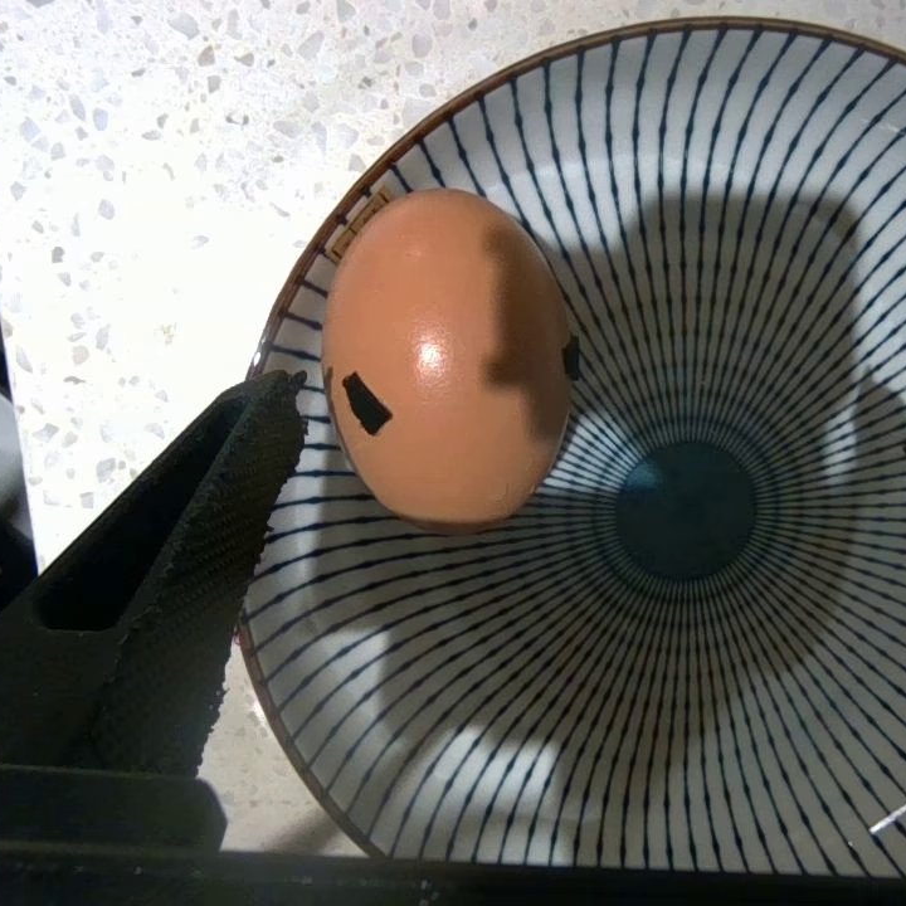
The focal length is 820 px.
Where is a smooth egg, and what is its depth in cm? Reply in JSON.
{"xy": [444, 357], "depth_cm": 12.1}
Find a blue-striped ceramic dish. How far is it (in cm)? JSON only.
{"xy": [853, 252], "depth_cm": 15.6}
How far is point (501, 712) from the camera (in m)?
0.172
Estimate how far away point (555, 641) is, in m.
0.172
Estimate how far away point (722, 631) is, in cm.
17.4
